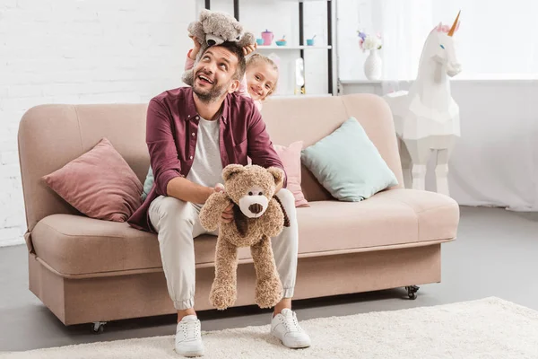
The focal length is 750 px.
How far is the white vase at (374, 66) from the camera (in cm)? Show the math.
Edge pixels: (373, 49), (373, 80)
Physical size ≈ 24.1 cm
Size in the image = 80 − 49 = 31 px
Depth = focal length × physical size / size in the image = 750 × 24.1 / 31 = 583.1 cm
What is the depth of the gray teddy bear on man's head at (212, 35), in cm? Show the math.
Edge pixels: (182, 78), (252, 34)
Physical size ≈ 29.4 cm
Size in the image = √((252 − 182)² + (78 − 34)²) = 83 px
Depth = focal length × physical size / size in the image = 750 × 29.4 / 83 = 265.7 cm
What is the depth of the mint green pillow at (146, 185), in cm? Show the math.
Edge pixels: (152, 169), (141, 200)
Physical size ≈ 13.0 cm
Size in the image = √((152 − 141)² + (200 − 169)²) = 33 px
Depth = focal length × physical size / size in the image = 750 × 13.0 / 33 = 295.5 cm
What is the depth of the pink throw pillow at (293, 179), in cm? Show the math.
Edge pixels: (291, 143), (296, 207)
Physical size ≈ 27.7 cm
Size in the image = √((296 − 291)² + (207 − 143)²) = 64 px
Depth = focal length × physical size / size in the image = 750 × 27.7 / 64 = 324.6 cm
